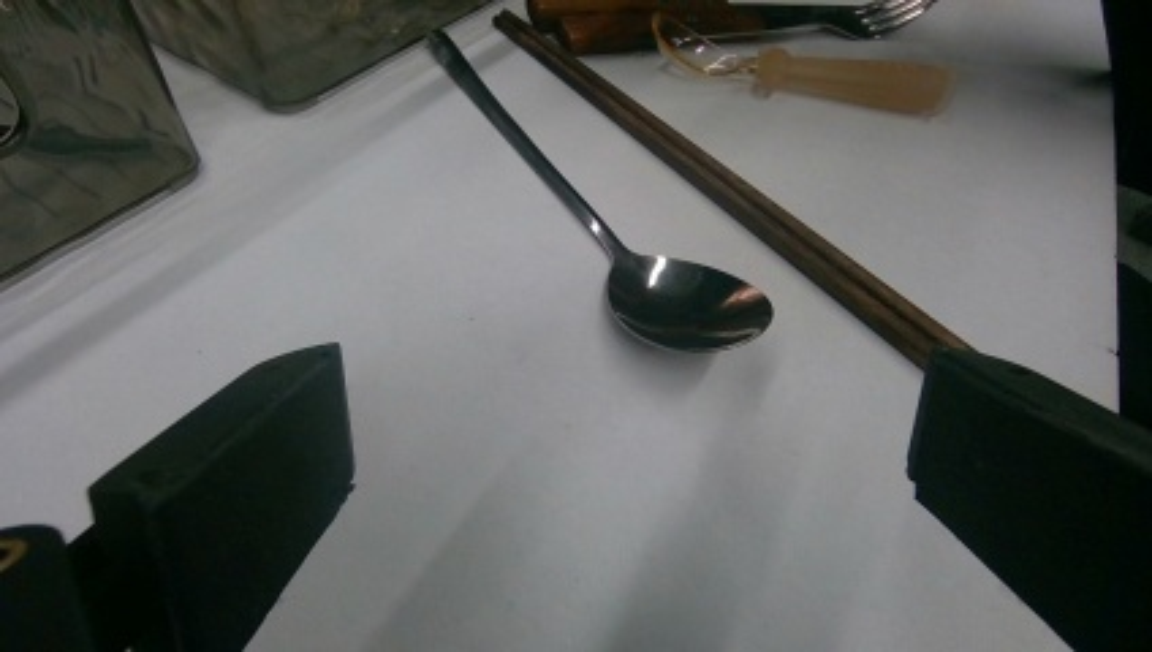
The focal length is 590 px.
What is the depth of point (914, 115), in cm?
25.0
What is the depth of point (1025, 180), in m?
0.233
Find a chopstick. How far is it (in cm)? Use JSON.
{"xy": [873, 302], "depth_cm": 17.8}
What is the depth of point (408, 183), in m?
0.189
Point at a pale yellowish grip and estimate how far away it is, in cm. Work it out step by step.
Position in the image: (900, 88)
Edges: (760, 71), (949, 92)
Apparent size = sqrt((949 - 760)^2 + (92 - 71)^2) = 190 px
Real size ≈ 7.8 cm
Depth = focal length * real size / apparent size = 590 * 7.8 / 190 = 24.2 cm
